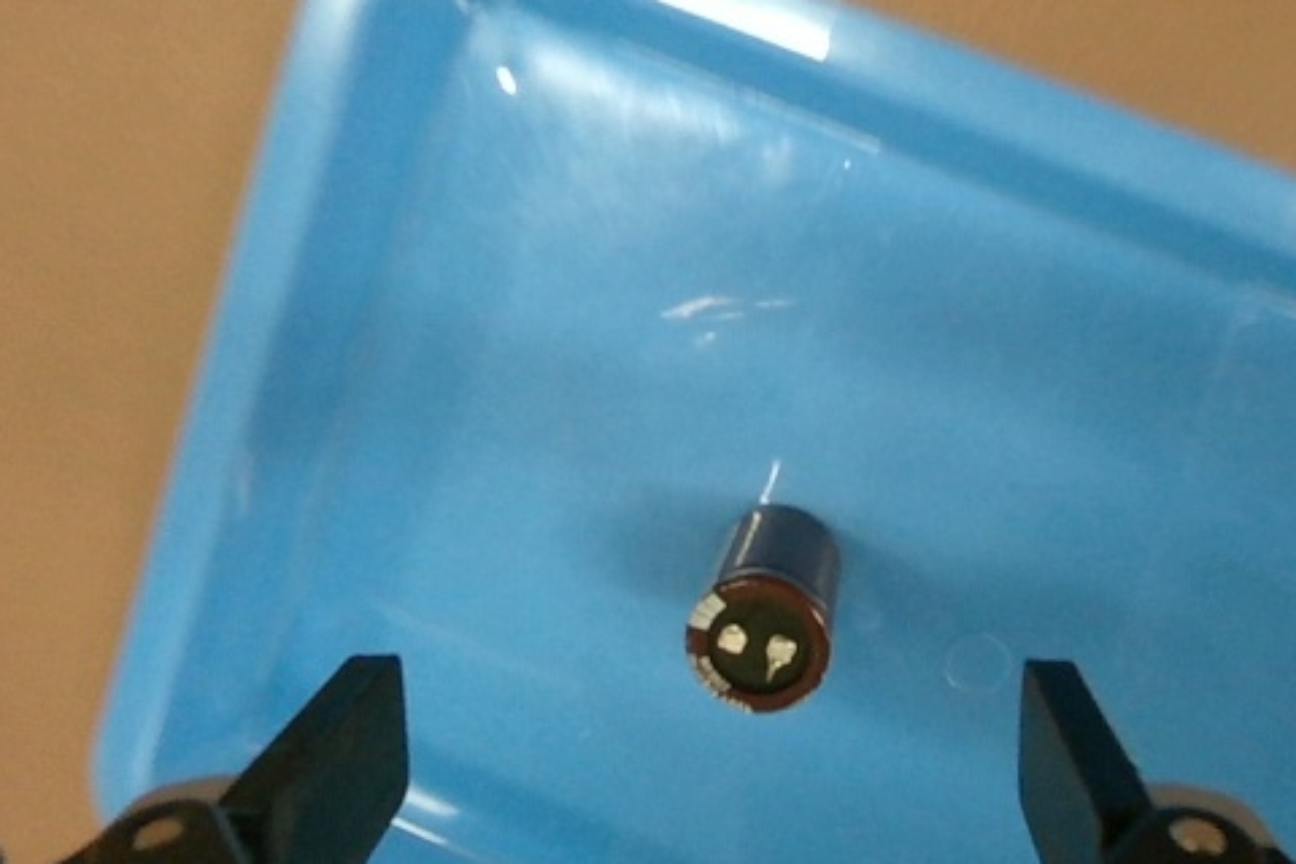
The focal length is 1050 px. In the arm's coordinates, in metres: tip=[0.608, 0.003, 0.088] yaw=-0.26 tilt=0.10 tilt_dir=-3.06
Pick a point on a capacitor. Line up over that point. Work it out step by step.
Capacitor: at (760, 622)
Spot straight below the gripper: (751, 596)
Gap right in the image ≈ 0.003 m
Gap up in the image ≈ -0.006 m
Image right, in the arm's axes = (cos(yaw), sin(yaw)) = (cos(-0.26), sin(-0.26)) = (0.966, -0.257)
Image up, in the arm's axes = (-sin(yaw), cos(yaw)) = (0.257, 0.966)
Move = gap right × image right + gap up × image up = 0.003 × (0.966, -0.257) + (-0.006) × (0.257, 0.966) = (0.001, -0.007) m
Goal = tip + move = (0.608, 0.003) + (0.001, -0.007) = (0.609, -0.004) m
Distance to move = √(0.001² + (-0.007)²) = 0.007 m
Lined up already (within 0.02 m)? 0.007 < 0.02, so yes
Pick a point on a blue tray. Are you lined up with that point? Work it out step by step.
Blue tray: at (635, 230)
Spot straight below the gripper: (751, 596)
Gap right in the image ≈ -0.032 m
Gap up in the image ≈ 0.073 m
Image right, in the arm's axes = (cos(yaw), sin(yaw)) = (cos(-0.26), sin(-0.26)) = (0.966, -0.257)
Image up, in the arm's axes = (-sin(yaw), cos(yaw)) = (0.257, 0.966)
Move = gap right × image right + gap up × image up = -0.032 × (0.966, -0.257) + 0.073 × (0.257, 0.966) = (-0.012, 0.079) m
Goal = tip + move = (0.608, 0.003) + (-0.012, 0.079) = (0.596, 0.082) m
Distance to move = √((-0.012)² + 0.079²) = 0.080 m
Lined up (within 0.02 m)? 0.080 ≥ 0.02, so no
